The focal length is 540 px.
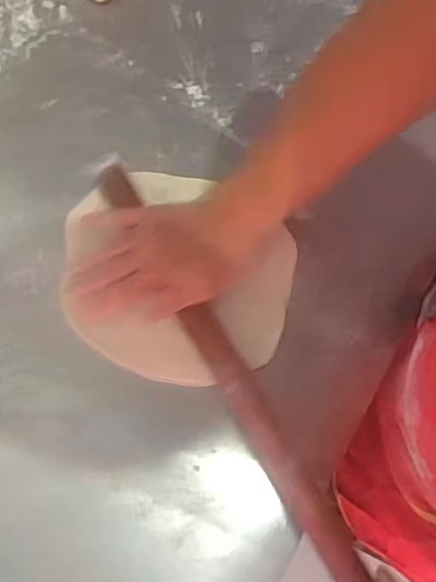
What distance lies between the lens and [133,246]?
457 millimetres

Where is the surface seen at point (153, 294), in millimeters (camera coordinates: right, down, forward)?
(-56, 4, 453)

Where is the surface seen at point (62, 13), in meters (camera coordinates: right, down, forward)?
(-0.167, -0.293, 0.570)

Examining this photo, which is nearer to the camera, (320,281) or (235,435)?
(235,435)

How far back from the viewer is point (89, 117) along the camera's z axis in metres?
0.538

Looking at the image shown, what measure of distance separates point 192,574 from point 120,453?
11.5 cm

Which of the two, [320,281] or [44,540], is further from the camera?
[320,281]

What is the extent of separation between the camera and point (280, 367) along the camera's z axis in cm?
49.2

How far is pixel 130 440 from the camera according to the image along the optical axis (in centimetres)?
46.3

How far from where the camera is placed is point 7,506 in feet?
1.428

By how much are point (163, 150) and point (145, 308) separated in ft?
0.578

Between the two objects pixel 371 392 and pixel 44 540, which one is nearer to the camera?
pixel 44 540

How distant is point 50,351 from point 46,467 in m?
0.103

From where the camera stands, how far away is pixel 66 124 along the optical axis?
533mm

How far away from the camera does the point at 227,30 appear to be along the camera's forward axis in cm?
58.8

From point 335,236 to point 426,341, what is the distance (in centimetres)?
12.5

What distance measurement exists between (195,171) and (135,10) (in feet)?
0.644

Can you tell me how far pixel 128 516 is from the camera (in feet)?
1.465

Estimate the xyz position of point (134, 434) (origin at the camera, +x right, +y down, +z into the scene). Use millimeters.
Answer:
(-75, 127, 464)

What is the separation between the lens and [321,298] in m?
0.526

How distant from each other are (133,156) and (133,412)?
9.77 inches
